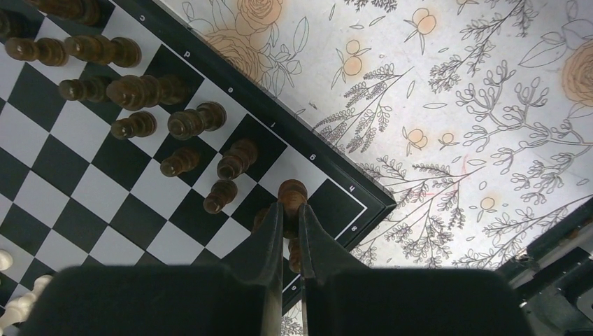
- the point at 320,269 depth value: 2.8 inches.
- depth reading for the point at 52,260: 8.8 inches.
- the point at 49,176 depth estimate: 8.0 inches.
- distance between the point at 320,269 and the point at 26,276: 10.8 inches.
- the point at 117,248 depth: 8.5 inches.
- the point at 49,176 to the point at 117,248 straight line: 2.6 inches.
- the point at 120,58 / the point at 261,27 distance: 3.2 inches.
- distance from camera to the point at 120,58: 6.4 inches.
